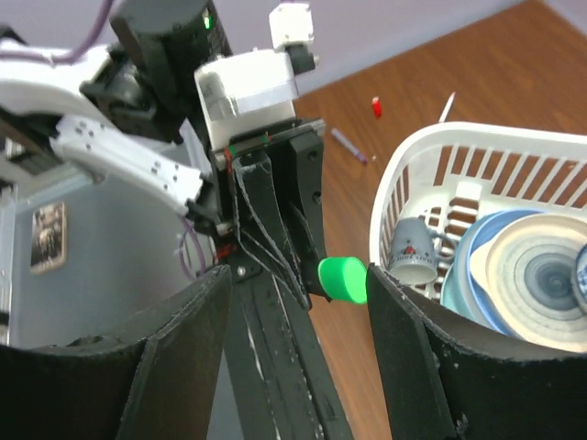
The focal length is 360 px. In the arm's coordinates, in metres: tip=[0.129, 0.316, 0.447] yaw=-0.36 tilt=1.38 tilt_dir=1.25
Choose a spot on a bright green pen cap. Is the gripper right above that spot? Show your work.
Bright green pen cap: at (341, 274)
Going straight down, the gripper lands at: (360, 376)
Offset right in the image ≈ 0.013 m (measured in the arm's xy plane; from this camera angle, the point appears left of the landing spot)
Offset up in the image ≈ 0.013 m
Image right, in the arm's axes = (cos(yaw), sin(yaw)) = (cos(-0.36), sin(-0.36)) = (0.936, -0.352)
Image up, in the arm's axes = (-sin(yaw), cos(yaw)) = (0.352, 0.936)
Move = offset right * image right + offset up * image up = 0.013 * (0.936, -0.352) + 0.013 * (0.352, 0.936) = (0.017, 0.008) m
Goal = tip + move = (0.129, 0.316) + (0.017, 0.008) = (0.146, 0.324) m
Length of the move = sqrt(0.017^2 + 0.008^2) = 0.019 m
Lined up (within 0.02 m)? 0.019 < 0.02, so yes
